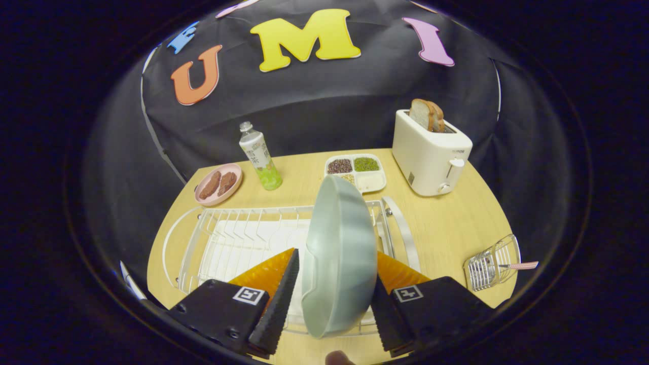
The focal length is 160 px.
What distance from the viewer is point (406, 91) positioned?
0.416 meters

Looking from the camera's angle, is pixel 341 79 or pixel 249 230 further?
pixel 341 79

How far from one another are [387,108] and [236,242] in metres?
0.641

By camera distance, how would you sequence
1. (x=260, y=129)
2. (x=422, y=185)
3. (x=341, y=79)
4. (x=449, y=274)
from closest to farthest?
(x=449, y=274)
(x=422, y=185)
(x=341, y=79)
(x=260, y=129)

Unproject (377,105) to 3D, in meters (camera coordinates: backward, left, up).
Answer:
(-0.472, -0.165, 0.314)

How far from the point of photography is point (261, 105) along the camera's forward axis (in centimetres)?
46.8

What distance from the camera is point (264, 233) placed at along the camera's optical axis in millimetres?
334

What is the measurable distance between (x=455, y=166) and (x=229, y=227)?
549mm

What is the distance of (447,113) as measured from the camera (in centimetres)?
44.9

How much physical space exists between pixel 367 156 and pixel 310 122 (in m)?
0.239

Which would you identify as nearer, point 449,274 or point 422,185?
point 449,274

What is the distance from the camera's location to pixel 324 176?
47.2 cm

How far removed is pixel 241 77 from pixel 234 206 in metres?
0.500

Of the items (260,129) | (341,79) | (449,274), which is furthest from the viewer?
(260,129)

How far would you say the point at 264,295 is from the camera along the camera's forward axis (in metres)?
0.063

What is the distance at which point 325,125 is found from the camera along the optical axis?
539mm

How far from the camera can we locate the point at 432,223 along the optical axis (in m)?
0.307

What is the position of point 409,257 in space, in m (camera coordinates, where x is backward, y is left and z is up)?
(-0.156, -0.094, -0.095)

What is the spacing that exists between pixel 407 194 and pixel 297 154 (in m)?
0.425

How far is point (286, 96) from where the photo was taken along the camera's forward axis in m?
0.450

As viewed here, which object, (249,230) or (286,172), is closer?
(249,230)

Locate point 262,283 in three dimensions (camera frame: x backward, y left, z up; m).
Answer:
(-0.080, 0.043, -0.072)

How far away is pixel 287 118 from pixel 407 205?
0.494m
